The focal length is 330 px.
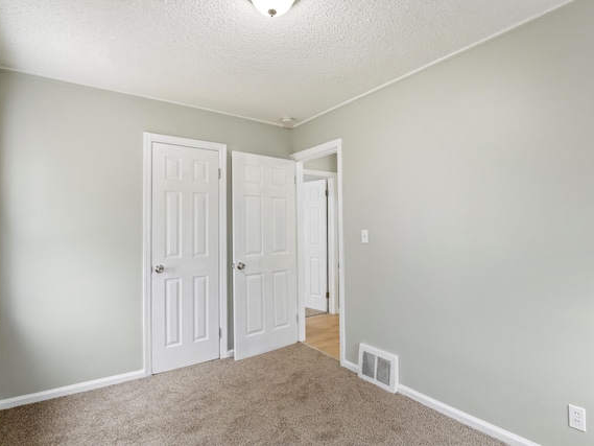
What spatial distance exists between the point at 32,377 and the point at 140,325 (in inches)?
29.5

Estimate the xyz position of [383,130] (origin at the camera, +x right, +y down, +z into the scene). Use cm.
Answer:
(71, -75, 263)

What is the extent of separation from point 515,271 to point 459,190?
0.59 m

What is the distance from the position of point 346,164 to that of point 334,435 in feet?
6.88

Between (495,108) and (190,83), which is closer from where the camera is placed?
(495,108)

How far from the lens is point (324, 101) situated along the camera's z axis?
299 centimetres

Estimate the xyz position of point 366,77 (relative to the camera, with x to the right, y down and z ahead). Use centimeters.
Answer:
(54, -111, 250)

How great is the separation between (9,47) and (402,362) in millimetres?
3400

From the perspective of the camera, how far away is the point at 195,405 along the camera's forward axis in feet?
7.78

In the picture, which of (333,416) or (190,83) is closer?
(333,416)

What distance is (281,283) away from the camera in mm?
3531

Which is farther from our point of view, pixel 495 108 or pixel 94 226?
pixel 94 226

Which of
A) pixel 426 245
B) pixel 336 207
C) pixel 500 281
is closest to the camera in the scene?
pixel 500 281

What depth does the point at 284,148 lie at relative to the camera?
375 centimetres

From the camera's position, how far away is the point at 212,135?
3261 millimetres

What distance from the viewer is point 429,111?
2300 millimetres

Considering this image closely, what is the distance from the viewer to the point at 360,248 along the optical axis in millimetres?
2841

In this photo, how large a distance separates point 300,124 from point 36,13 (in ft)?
7.61

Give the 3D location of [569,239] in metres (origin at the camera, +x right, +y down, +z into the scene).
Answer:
(1.40, 0.09, 1.63)

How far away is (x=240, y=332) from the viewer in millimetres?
3201

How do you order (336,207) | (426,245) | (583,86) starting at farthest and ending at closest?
1. (336,207)
2. (426,245)
3. (583,86)

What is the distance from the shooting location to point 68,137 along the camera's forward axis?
8.56ft

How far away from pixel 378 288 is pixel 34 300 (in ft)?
8.53
